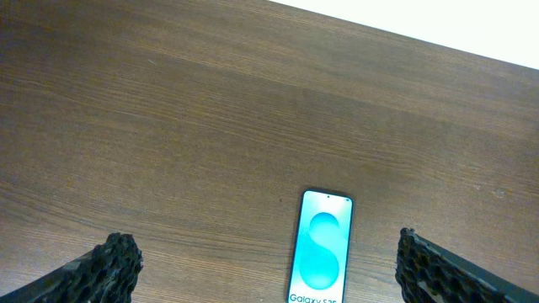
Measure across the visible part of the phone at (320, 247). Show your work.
True size: about 7.4 cm
Edges: (295, 245), (347, 251)
Size in the image = sqrt((347 - 295)^2 + (251 - 245)^2) = 52 px
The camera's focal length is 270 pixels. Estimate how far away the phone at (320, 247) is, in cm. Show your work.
Depth = focal length * true size / size in the image = 270 * 7.4 / 52 = 38.4 cm
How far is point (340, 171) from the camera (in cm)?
41.5
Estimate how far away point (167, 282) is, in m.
0.352
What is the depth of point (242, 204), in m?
0.386
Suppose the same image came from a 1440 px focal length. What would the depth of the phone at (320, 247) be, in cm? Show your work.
Depth = focal length * true size / size in the image = 1440 * 7.4 / 52 = 204.9 cm
